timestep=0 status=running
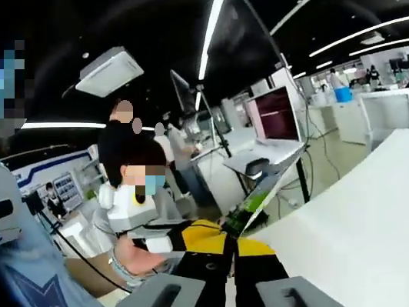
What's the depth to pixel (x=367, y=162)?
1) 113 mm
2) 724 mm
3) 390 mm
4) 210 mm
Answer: 3) 390 mm
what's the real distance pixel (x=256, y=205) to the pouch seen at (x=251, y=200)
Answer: 8 mm
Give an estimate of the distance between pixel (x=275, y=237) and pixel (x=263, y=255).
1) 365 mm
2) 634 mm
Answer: 1) 365 mm
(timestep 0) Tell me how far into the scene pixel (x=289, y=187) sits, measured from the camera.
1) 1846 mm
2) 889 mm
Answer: 1) 1846 mm
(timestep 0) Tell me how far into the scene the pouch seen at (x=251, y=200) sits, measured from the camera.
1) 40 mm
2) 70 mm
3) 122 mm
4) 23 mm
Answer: 3) 122 mm
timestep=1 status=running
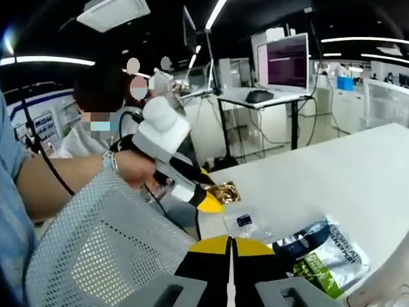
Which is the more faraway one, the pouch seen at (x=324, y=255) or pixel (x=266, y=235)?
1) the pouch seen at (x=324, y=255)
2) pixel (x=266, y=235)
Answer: 2) pixel (x=266, y=235)
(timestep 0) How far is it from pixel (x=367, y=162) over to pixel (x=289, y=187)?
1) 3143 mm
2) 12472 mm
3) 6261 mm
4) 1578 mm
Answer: 4) 1578 mm
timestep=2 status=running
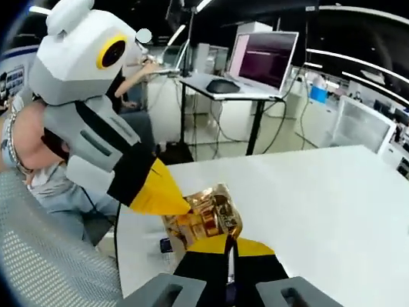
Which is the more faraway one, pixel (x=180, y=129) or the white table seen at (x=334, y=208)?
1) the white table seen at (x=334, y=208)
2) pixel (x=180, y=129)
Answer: 2) pixel (x=180, y=129)
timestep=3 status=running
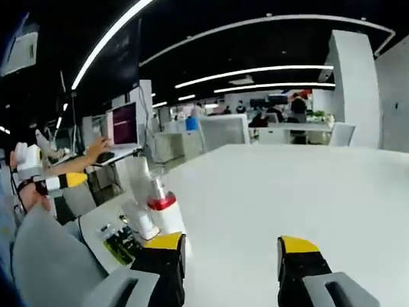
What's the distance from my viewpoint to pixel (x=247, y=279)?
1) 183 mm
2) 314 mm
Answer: 1) 183 mm
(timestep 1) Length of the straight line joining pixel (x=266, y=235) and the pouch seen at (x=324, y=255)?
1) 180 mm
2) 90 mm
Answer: 2) 90 mm
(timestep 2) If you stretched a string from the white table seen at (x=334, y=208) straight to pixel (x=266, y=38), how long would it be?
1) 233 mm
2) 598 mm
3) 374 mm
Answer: 2) 598 mm
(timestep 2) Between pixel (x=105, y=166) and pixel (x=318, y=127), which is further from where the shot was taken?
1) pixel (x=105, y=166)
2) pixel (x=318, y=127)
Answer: 2) pixel (x=318, y=127)
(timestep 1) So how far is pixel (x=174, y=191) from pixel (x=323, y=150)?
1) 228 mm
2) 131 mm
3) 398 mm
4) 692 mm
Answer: 3) 398 mm
